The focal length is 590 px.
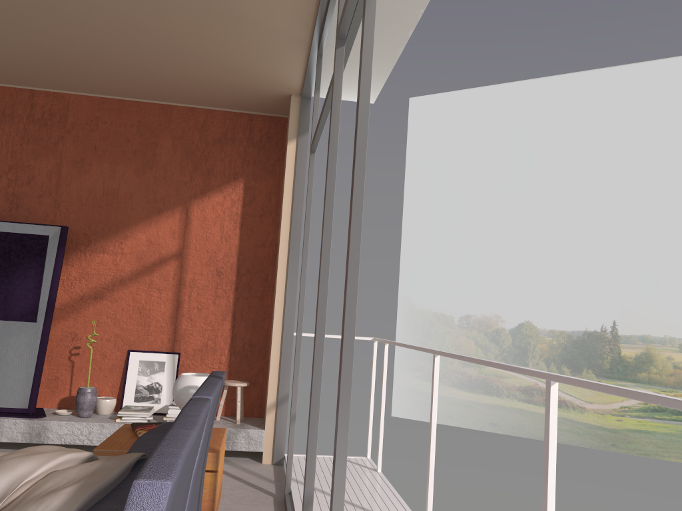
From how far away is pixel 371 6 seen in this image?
1953mm

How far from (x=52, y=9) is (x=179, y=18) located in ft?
2.80

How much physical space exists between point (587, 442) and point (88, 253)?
18054 millimetres

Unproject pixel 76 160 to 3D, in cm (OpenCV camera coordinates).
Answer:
(-244, -88, 545)

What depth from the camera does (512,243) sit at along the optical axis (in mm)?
21078

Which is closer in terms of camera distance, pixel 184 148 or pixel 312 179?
pixel 312 179

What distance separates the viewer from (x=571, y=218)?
20130mm

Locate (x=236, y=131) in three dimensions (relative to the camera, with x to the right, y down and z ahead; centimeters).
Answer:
(-101, -119, 568)

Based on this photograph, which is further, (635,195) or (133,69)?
(635,195)

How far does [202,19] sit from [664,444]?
19011mm

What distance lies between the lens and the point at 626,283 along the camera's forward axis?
62.3ft

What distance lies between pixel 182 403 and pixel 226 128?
3481mm

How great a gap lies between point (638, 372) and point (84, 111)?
1817cm

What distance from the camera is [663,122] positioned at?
19017mm

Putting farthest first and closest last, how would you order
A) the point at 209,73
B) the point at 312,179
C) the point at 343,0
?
1. the point at 209,73
2. the point at 312,179
3. the point at 343,0

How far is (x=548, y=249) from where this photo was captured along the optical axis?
20387mm

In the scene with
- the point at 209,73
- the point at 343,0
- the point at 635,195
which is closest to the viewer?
the point at 343,0

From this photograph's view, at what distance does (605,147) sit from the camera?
19.9m

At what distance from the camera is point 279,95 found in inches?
206

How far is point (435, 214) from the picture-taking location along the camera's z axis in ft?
74.7

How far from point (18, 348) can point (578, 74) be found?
20486 millimetres

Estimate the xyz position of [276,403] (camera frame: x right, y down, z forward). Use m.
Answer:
(-0.53, 1.23, 4.91)

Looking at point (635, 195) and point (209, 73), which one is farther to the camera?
point (635, 195)
